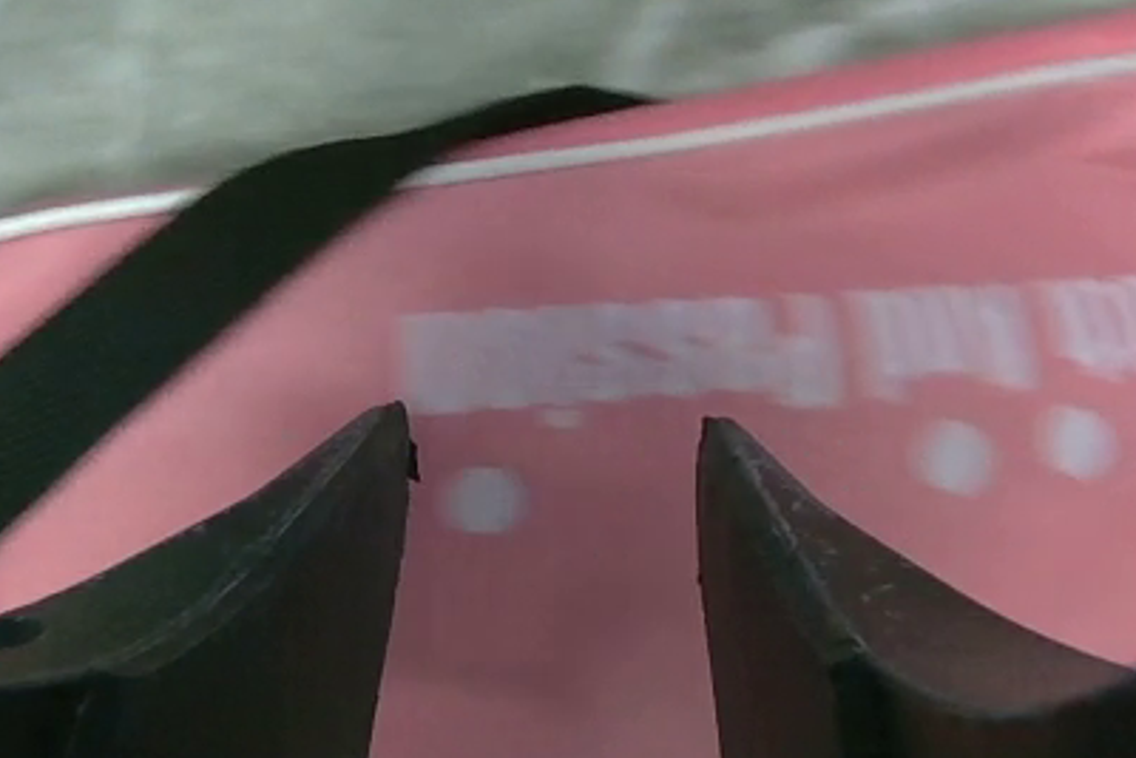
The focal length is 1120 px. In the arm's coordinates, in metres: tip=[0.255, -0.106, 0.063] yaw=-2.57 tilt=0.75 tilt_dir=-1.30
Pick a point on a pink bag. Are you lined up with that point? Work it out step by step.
Pink bag: pixel (1120, 310)
Spot straight below the gripper: (519, 396)
Gap right in the picture ~ 0.109 m
Gap up in the picture ~ 0.009 m
Picture right, in the arm's axes = (cos(yaw), sin(yaw)) = (cos(-2.57), sin(-2.57)) = (-0.841, -0.541)
Picture up, in the arm's axes = (-sin(yaw), cos(yaw)) = (0.541, -0.841)
Move = gap right * picture right + gap up * picture up = 0.109 * (-0.841, -0.541) + 0.009 * (0.541, -0.841) = (-0.087, -0.067) m
Goal = tip + move = (0.255, -0.106) + (-0.087, -0.067) = (0.168, -0.173) m
Distance to move = sqrt((-0.087)**2 + (-0.067)**2) = 0.110 m
Lined up (within 0.02 m)? 0.110 >= 0.02, so no
